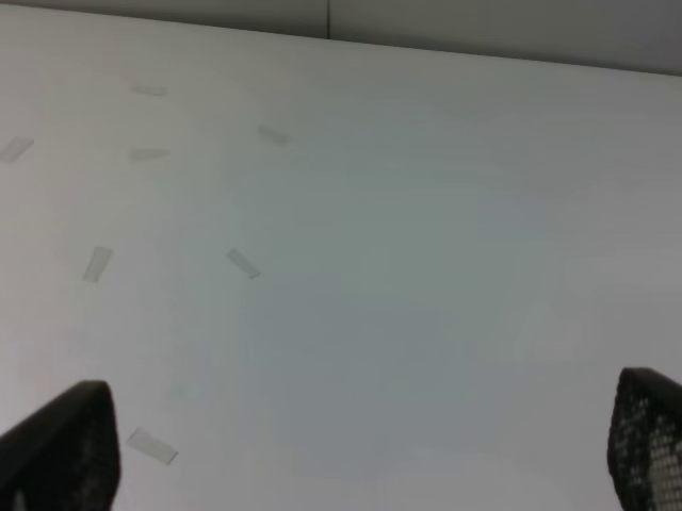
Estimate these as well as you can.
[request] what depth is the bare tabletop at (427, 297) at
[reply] 0.449m
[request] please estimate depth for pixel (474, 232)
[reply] 0.493m
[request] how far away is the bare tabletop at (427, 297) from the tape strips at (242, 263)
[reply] 0.134m
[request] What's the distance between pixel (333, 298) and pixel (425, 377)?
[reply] 0.083m
